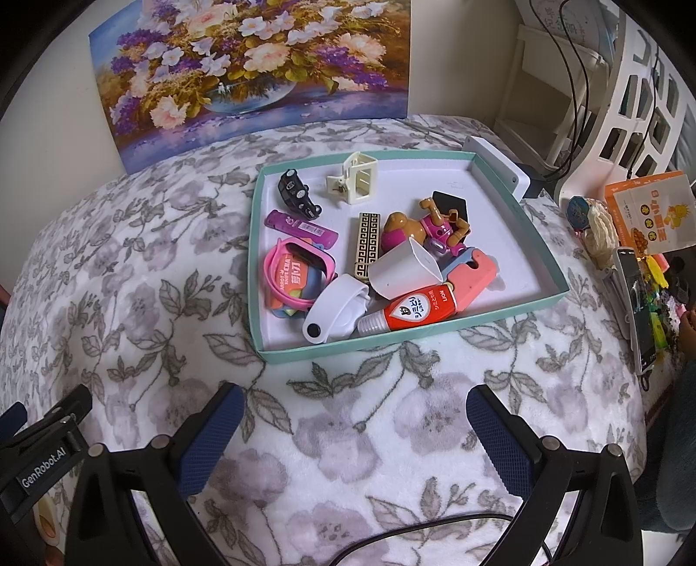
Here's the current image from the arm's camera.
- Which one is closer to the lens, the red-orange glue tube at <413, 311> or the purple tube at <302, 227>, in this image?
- the red-orange glue tube
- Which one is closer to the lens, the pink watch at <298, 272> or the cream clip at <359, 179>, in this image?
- the pink watch
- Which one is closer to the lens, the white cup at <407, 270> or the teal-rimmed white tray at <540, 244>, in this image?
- the white cup
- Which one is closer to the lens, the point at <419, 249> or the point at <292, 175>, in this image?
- the point at <419, 249>
